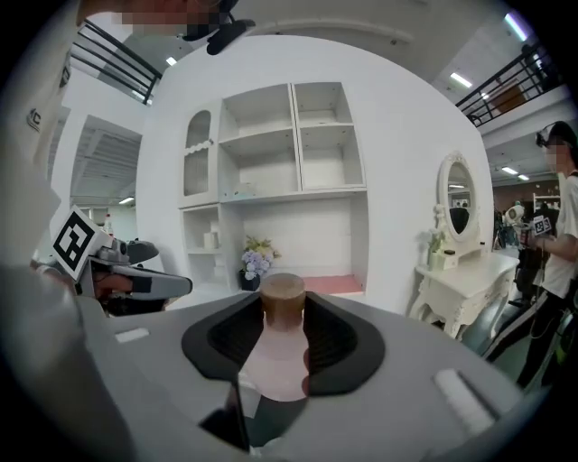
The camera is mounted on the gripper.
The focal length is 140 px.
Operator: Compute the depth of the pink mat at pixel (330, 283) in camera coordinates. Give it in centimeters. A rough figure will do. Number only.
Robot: 73
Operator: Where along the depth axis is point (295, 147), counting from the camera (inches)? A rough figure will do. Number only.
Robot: 22
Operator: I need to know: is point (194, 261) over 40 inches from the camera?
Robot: no
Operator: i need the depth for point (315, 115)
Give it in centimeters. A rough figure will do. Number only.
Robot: 75
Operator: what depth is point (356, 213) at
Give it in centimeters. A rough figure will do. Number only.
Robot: 69
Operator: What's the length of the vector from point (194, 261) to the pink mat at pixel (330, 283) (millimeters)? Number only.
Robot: 824
